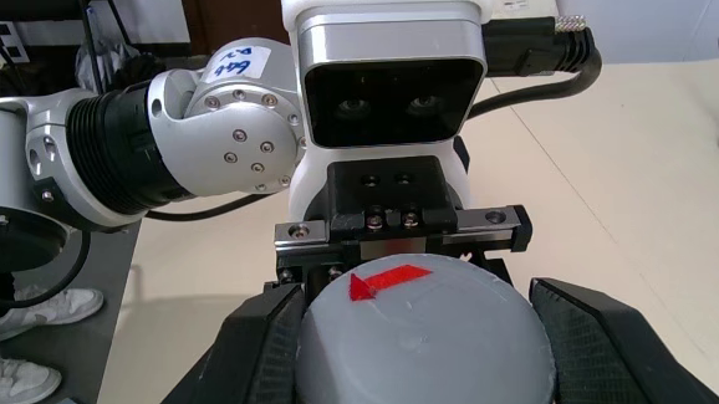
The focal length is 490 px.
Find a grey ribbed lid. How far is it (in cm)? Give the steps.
Position in the image: (422, 366)
Edge pixels: (297, 376), (554, 376)
Apparent span = 554 - 297 = 257 px
True span ≈ 4.6 cm
Distance = focal length × true span / apparent span = 490 × 4.6 / 257 = 8.8 cm
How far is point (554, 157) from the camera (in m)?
0.503
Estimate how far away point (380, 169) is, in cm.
15.0
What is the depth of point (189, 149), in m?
0.214
